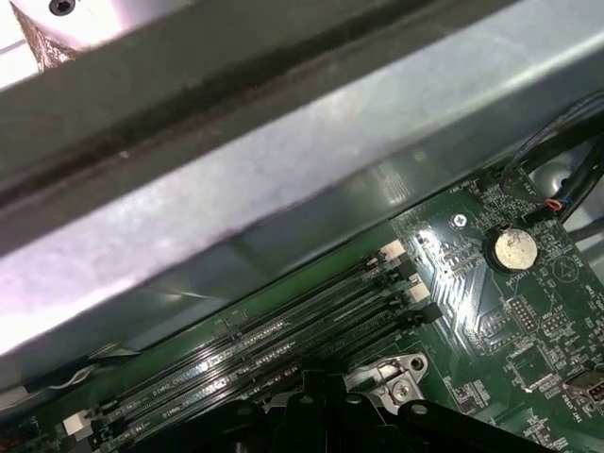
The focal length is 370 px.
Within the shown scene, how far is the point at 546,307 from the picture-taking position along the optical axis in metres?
0.174

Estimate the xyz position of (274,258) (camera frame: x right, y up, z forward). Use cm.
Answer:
(-1.0, -1.0, 13.4)

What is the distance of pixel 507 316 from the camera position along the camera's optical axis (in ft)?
0.570

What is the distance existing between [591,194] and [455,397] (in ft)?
0.442

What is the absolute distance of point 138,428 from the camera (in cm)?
16.2

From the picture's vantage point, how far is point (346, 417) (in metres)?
0.102

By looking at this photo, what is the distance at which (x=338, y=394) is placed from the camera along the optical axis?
11.9 cm

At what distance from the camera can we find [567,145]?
0.205 m

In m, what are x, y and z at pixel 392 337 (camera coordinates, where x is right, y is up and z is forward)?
(0.041, -0.049, 0.171)

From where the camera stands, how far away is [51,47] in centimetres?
21.7

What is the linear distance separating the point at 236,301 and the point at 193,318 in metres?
0.021

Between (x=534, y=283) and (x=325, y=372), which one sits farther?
(x=534, y=283)

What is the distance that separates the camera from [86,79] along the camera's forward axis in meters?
0.029

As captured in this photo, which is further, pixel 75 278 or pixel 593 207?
pixel 593 207

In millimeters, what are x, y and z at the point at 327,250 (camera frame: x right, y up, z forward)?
(12, -9, 176)

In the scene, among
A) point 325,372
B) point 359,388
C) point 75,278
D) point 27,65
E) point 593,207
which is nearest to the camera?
point 75,278

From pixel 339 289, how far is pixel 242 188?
150 millimetres

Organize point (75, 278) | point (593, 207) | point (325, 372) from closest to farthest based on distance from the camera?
1. point (75, 278)
2. point (325, 372)
3. point (593, 207)

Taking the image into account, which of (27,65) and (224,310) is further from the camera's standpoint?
(27,65)

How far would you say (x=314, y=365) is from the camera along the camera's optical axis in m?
0.161

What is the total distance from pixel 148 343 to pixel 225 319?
0.121ft

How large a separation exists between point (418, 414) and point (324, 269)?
8.4 centimetres

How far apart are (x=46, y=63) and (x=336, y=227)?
20.2cm
